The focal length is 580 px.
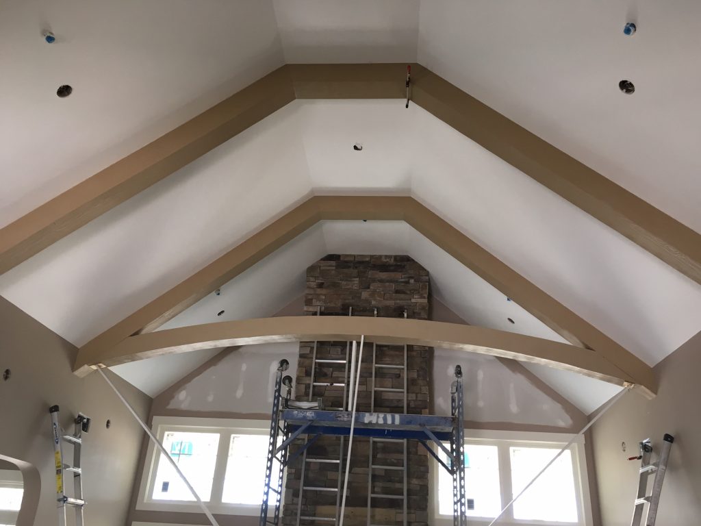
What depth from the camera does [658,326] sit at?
4.54 metres

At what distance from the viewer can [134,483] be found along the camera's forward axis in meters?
6.50

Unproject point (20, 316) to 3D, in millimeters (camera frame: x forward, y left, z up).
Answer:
(4520, 2581, -420)

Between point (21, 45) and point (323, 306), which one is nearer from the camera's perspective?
point (21, 45)

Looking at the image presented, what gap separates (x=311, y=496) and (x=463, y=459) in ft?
5.51

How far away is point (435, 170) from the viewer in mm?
5215

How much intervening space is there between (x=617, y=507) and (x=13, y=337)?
219 inches

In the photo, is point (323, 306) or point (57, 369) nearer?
point (57, 369)

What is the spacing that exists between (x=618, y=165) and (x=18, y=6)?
354 centimetres

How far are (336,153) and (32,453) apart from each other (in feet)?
11.9

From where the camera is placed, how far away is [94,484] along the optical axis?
5637 mm

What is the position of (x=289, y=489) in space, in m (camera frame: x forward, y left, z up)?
(6.16, 0.65, -2.41)

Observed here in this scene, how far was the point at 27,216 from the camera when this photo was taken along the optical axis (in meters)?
3.87

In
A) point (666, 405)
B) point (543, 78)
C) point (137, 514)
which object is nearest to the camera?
point (543, 78)

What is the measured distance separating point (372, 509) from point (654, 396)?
299 cm

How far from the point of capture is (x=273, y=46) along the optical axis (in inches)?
162

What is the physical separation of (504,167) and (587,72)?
1.17 m

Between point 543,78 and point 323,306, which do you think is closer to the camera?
point 543,78

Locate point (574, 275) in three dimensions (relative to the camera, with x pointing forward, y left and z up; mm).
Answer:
(4762, -1846, -104)

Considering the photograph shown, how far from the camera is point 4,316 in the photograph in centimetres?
435

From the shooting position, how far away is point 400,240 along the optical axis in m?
6.91

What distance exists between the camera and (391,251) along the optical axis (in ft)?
23.8

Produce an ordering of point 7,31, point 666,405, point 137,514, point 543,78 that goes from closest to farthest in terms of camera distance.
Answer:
1. point 7,31
2. point 543,78
3. point 666,405
4. point 137,514
